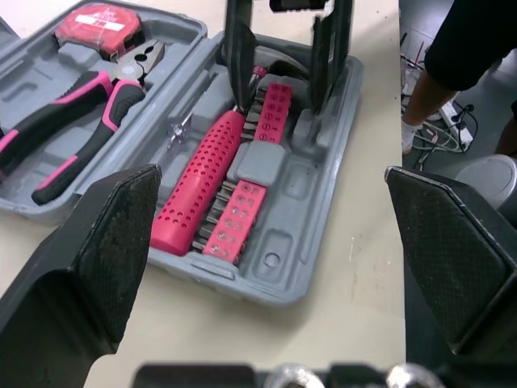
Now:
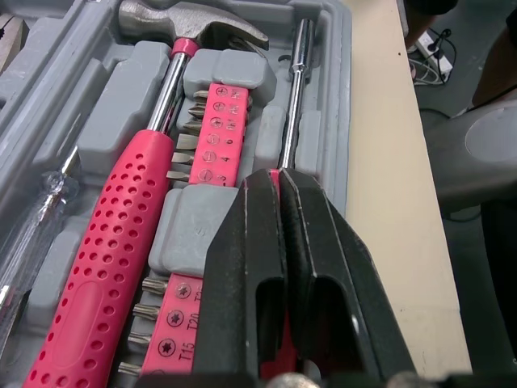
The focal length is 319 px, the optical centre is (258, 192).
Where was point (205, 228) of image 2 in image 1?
[262, 159]
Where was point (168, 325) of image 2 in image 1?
[236, 201]
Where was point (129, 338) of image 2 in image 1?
[211, 208]
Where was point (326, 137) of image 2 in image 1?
[336, 130]
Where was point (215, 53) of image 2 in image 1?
[277, 77]
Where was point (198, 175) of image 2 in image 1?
[259, 135]
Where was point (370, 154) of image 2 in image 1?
[363, 149]
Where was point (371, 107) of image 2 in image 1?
[369, 124]
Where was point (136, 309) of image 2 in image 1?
[217, 195]
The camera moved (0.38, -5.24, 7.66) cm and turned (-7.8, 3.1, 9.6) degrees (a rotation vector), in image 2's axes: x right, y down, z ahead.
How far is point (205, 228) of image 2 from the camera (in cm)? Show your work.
Match in image 1: (262, 159)
Lens distortion: small
With the camera's turn undone = (262, 159) rotated by (7.8, -3.1, -9.6) degrees = (235, 116)
Disparity in y = 116 - 228 = -112 px
Pixels from centre = 116 - 192 = -76 px
Depth = (focal length × move down - pixels from centre × move ahead) / disparity = (319 × (-5.24) - (-76) × 7.66) / (-112) = (-1671.56 - (-582.16)) / (-112) = -1089.4 / (-112) = 9.7 cm
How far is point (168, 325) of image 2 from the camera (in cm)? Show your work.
Match in image 1: (236, 201)
Lens distortion: small
With the camera's turn undone = (236, 201) rotated by (7.8, -3.1, -9.6) degrees = (217, 163)
Disparity in y = 163 - 325 = -162 px
Pixels from centre = 163 - 192 = -29 px
Depth = (focal length × move down - pixels from centre × move ahead) / disparity = (319 × (-5.24) - (-29) × 7.66) / (-162) = (-1671.56 - (-222.14)) / (-162) = -1449.42 / (-162) = 8.9 cm
